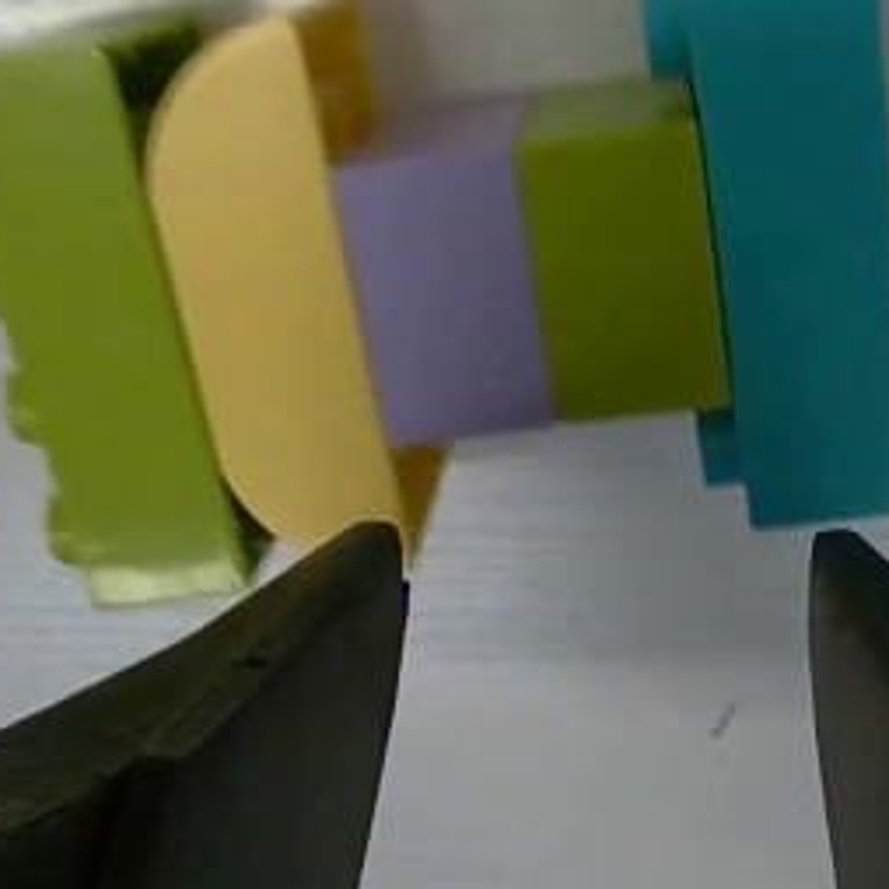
Excluding the object nearer the right edge of the view, which one remains, the lime green lego at <610, 155> or the purple brick at <432, 190>?
Options: the purple brick | the lime green lego
Answer: the purple brick
From the camera's perspective, is 'to the right of the lime green lego at <610, 155>' a wrong description of where the purple brick at <432, 190> is?
Options: yes | no
Answer: yes
